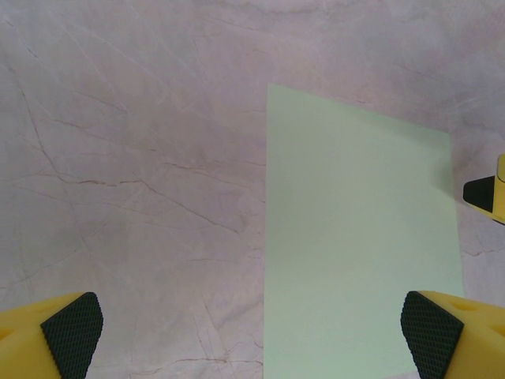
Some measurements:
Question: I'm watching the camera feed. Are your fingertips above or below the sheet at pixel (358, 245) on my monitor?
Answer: below

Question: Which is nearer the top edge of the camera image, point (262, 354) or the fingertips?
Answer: the fingertips

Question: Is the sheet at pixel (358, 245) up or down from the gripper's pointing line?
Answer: down

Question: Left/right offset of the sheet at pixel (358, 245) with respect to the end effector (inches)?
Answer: 3 inches right

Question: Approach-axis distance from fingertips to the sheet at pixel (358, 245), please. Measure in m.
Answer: ~0.11 meters

